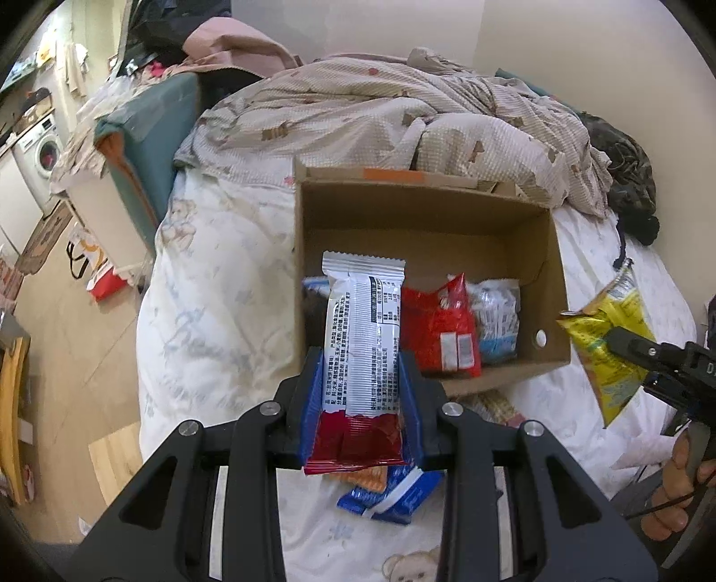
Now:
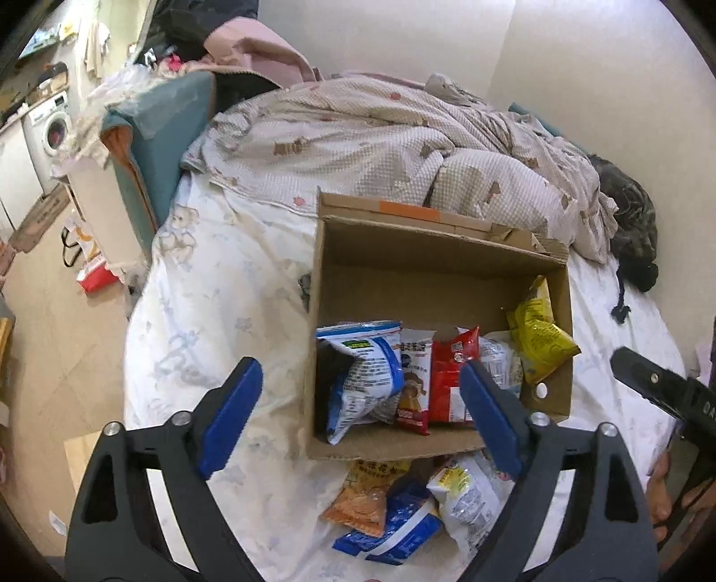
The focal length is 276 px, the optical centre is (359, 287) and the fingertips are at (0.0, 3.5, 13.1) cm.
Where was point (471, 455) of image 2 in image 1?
[468, 405]
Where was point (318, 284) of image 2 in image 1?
[300, 243]
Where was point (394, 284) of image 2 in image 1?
[380, 241]
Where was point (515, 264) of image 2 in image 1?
[497, 212]
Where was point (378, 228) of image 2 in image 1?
[354, 186]
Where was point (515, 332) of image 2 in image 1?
[507, 281]
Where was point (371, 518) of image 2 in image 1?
[373, 472]
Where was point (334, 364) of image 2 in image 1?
[319, 314]
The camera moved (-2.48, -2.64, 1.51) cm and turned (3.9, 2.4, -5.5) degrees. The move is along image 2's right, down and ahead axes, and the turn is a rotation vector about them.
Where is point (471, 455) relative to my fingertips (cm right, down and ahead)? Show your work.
Same point in image 1: (468, 405)
Lens distortion: too large to triangulate
Estimated depth ≈ 22.3 cm
Right of the camera ≈ 11.2 cm
Down from the camera ≈ 17.0 cm
Offset = (right, down, depth) - fingertips = (11.2, 17.0, 22.3) - (0.0, 3.5, 13.1) = (11.2, 13.5, 9.2) cm
If I closed now, would that point be between the fingertips? no
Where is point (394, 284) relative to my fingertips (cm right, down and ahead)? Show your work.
Same point in image 1: (380, 241)
Lens distortion: small
Corrected for the turn = (380, 241) rotated by (-3.9, -2.4, 5.5) degrees = (372, 262)
Parallax in x = 372 - 394 = -22 px
Pixels from centre = 372 - 359 = 13 px
Depth = (focal length · move right - pixels from centre · move ahead) / parallax = (276 · (-2.48) - 13 · 1.51) / (-22) = (-684.48 - 19.63) / (-22) = -704.11 / (-22) = 32.0 cm
Right of the camera ≈ 4.1 cm
Down from the camera ≈ -0.2 cm
Offset = (right, down, depth) - fingertips = (4.1, -0.2, 32.0) - (0.0, 3.5, 13.1) = (4.1, -3.7, 18.9) cm
If I closed now, would that point be between the fingertips? no
